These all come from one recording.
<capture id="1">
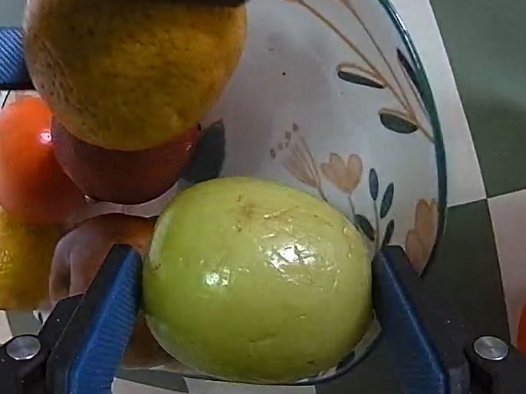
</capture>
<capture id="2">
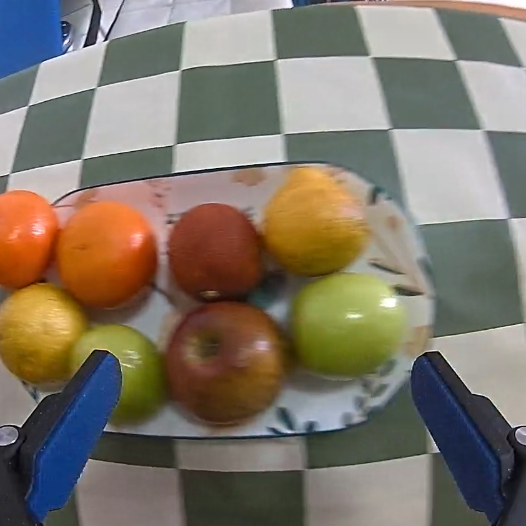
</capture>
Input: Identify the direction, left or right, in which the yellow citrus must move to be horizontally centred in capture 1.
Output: Right
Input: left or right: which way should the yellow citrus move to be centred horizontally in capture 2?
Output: Right
